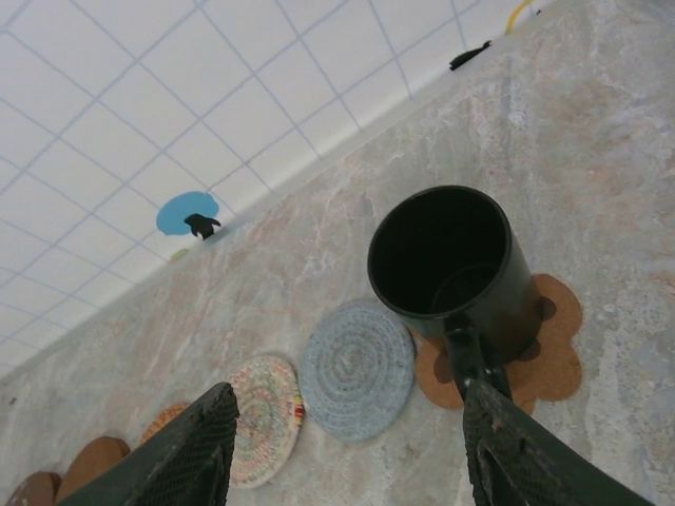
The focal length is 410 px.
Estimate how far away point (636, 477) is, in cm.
21.1
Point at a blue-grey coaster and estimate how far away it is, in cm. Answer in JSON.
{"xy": [357, 368], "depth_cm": 32.2}
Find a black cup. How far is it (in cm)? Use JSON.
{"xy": [448, 269], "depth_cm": 29.9}
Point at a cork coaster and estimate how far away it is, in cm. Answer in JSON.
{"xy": [544, 373], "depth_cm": 25.1}
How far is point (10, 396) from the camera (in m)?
0.624
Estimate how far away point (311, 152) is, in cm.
51.2
